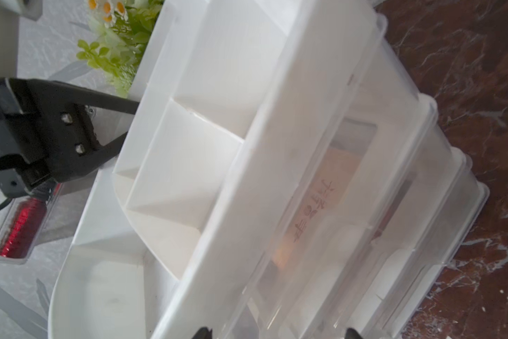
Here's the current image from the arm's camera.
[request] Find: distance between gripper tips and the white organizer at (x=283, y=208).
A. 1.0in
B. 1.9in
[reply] B. 1.9in
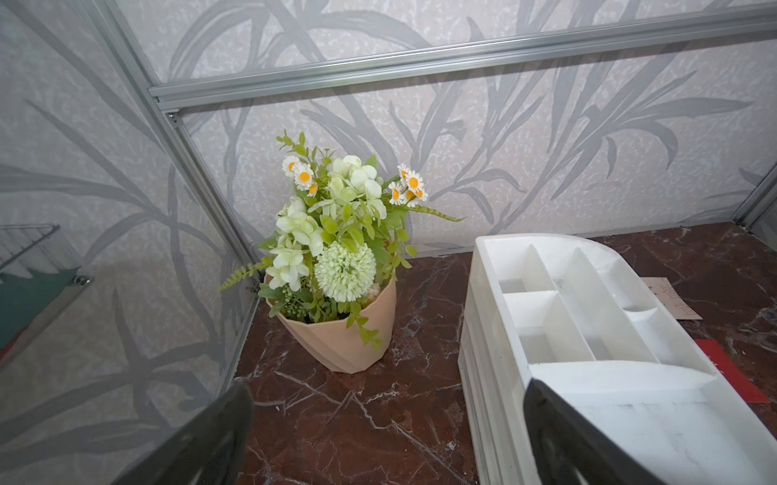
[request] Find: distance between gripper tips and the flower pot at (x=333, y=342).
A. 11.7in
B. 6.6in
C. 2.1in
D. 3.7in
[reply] A. 11.7in
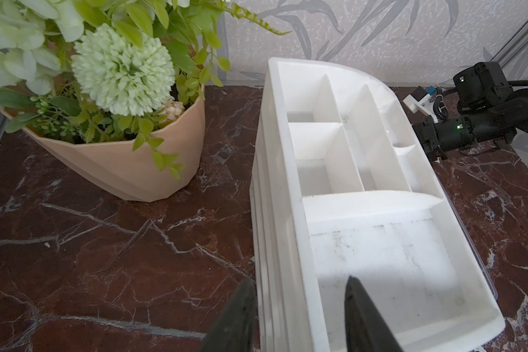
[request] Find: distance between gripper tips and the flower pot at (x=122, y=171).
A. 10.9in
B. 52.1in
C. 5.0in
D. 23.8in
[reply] A. 10.9in
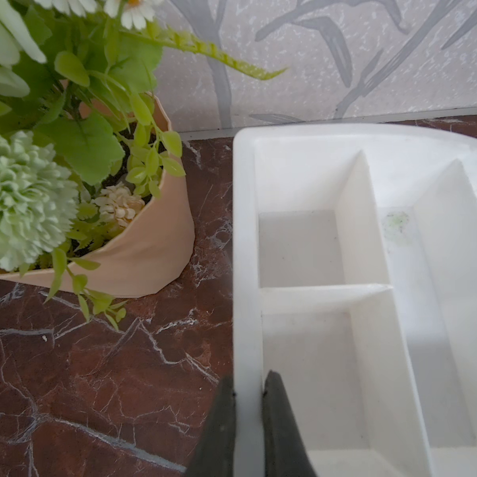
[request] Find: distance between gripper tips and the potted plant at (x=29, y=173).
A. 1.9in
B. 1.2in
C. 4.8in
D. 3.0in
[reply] C. 4.8in
